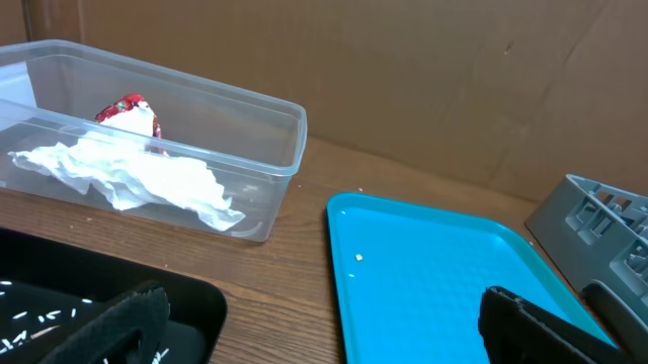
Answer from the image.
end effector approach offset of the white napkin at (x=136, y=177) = 8.1 in
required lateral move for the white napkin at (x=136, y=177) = left
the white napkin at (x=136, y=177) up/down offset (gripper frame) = 2.2 in down
